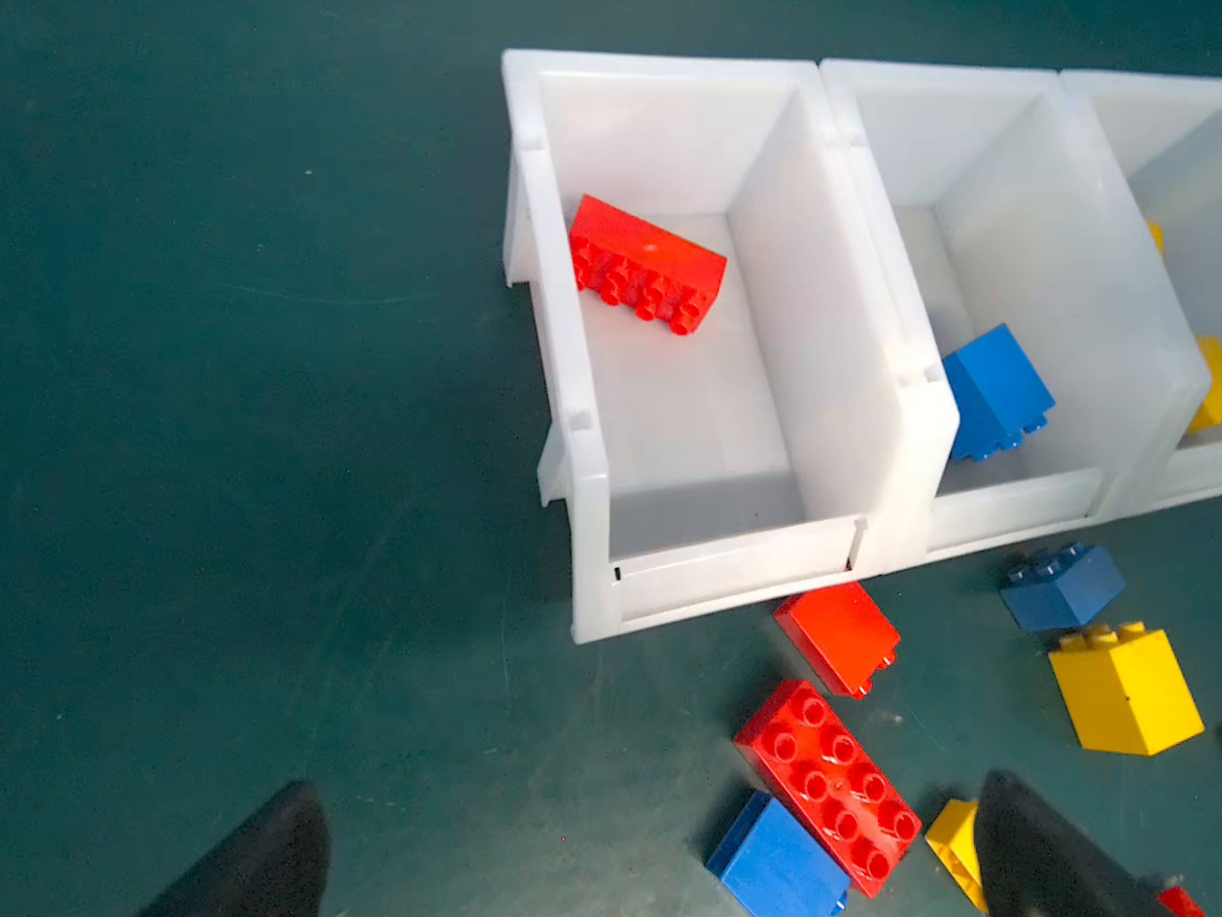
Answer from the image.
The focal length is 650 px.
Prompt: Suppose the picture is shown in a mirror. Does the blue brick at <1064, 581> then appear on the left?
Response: Yes.

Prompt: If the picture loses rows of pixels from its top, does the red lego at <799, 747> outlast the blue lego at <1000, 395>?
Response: Yes.

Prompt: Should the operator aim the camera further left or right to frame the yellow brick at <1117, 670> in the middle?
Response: Right.

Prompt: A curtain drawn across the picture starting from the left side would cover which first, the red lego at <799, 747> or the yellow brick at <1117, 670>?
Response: The red lego.

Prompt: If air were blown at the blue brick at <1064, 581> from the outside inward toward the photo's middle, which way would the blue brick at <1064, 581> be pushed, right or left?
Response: Left.

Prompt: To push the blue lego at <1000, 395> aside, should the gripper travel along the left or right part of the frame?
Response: Right.

